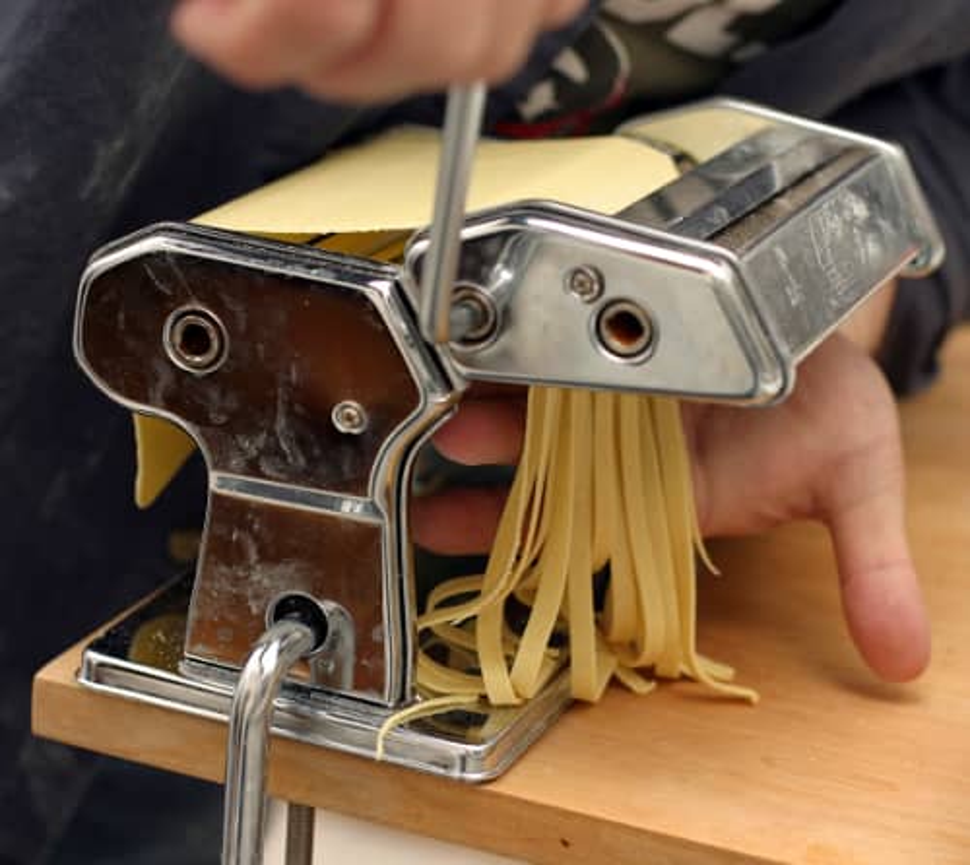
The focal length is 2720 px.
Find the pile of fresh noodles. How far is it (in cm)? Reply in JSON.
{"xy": [579, 563], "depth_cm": 74.4}
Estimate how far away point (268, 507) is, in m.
0.70
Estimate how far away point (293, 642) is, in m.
0.69
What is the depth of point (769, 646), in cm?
78.5
